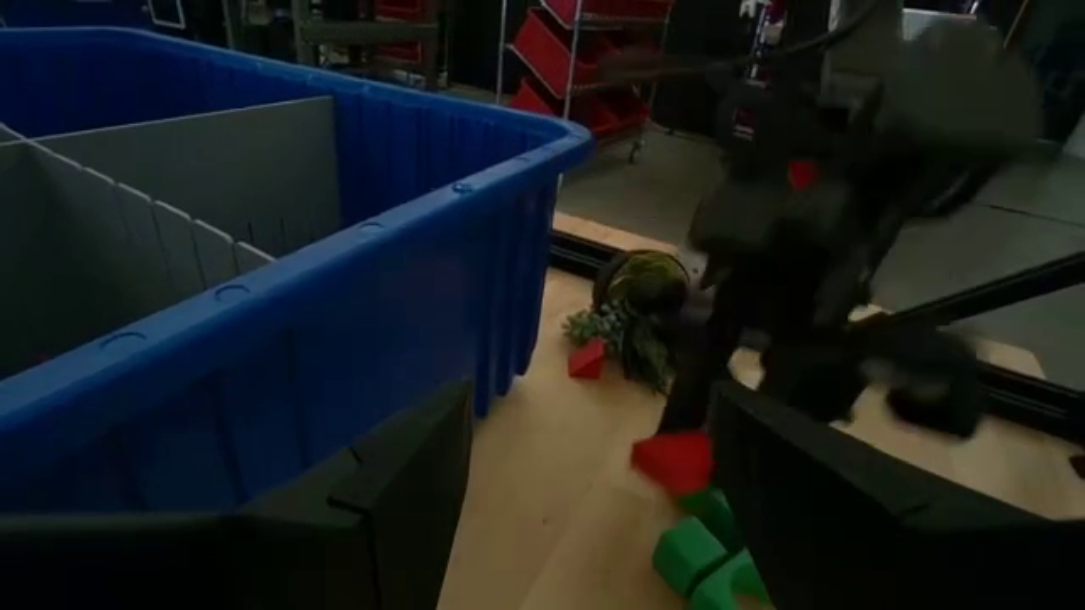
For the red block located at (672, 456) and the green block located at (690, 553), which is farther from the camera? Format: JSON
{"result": "green block"}

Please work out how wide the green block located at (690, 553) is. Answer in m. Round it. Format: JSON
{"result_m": 0.04}

